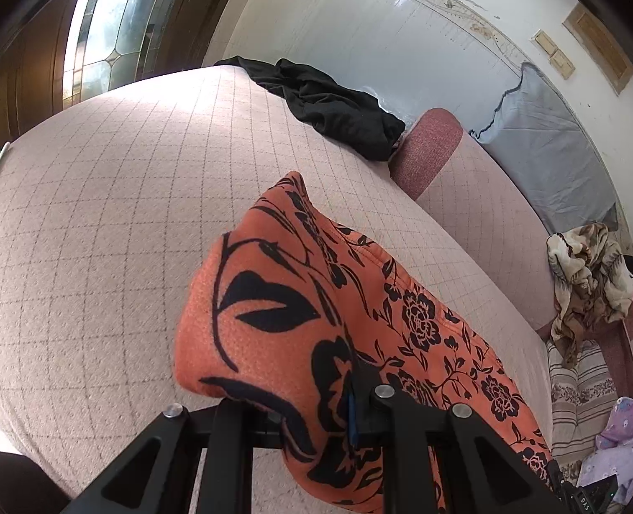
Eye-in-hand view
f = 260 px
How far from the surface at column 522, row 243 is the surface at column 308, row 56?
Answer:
89.6cm
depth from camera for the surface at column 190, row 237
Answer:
20.9cm
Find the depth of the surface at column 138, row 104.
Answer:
28.2cm
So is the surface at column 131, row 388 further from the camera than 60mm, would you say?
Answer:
Yes
